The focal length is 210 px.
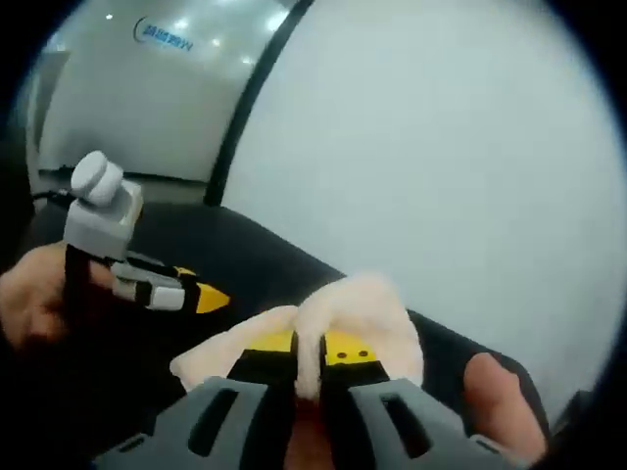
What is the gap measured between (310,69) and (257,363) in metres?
0.812

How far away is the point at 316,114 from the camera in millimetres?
566

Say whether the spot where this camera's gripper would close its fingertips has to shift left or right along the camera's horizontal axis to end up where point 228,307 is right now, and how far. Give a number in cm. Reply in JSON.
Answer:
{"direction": "left", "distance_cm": 12.3}

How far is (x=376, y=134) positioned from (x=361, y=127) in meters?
0.050

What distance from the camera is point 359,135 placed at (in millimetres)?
515

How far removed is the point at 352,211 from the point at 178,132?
2.056ft

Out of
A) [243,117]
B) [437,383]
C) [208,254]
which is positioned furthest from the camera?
[243,117]

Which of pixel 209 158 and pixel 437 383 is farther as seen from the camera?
pixel 209 158

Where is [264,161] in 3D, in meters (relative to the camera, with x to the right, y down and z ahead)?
(-0.163, -0.252, 0.663)

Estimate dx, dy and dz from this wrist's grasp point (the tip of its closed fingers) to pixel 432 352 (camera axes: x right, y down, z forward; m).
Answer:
(0.214, 0.166, 0.166)

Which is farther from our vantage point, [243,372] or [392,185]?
[392,185]

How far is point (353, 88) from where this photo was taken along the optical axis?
0.507 m

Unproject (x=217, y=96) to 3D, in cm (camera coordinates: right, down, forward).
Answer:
(-34.6, -51.0, 58.1)

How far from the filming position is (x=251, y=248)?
1.575ft

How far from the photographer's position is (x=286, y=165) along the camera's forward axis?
2.051ft

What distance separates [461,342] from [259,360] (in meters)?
0.523

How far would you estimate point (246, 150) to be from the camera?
27.45 inches

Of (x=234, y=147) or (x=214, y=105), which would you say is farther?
(x=234, y=147)

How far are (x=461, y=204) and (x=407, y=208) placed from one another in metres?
0.144

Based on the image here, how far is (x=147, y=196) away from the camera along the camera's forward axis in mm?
536

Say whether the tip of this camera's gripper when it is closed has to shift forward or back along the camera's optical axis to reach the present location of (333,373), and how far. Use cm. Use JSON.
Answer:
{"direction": "back", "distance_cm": 6.0}

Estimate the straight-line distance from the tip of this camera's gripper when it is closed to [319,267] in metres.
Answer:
0.407

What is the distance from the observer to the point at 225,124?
67.8cm

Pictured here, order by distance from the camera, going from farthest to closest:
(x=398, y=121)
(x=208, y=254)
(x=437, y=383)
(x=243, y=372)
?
1. (x=398, y=121)
2. (x=208, y=254)
3. (x=437, y=383)
4. (x=243, y=372)

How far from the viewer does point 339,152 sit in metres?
0.544

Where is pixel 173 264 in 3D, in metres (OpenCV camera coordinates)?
(-0.222, 0.048, 0.278)

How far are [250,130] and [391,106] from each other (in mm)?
505
